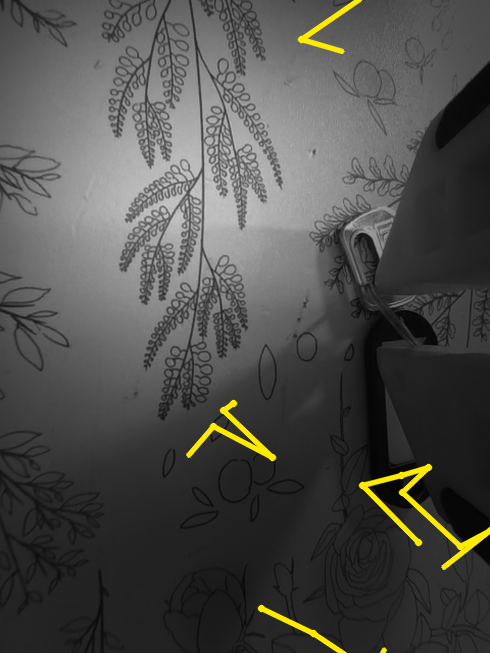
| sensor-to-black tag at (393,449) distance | 9.7 cm |
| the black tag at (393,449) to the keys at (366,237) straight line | 5.2 cm |
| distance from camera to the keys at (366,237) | 9.7 cm |
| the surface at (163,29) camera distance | 7.9 cm |
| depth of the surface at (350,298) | 9.4 cm |
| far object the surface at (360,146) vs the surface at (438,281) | the surface at (360,146) |
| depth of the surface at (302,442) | 8.8 cm |
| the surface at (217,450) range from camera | 8.0 cm |
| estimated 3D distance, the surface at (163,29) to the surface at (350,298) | 6.9 cm |
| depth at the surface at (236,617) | 8.1 cm |
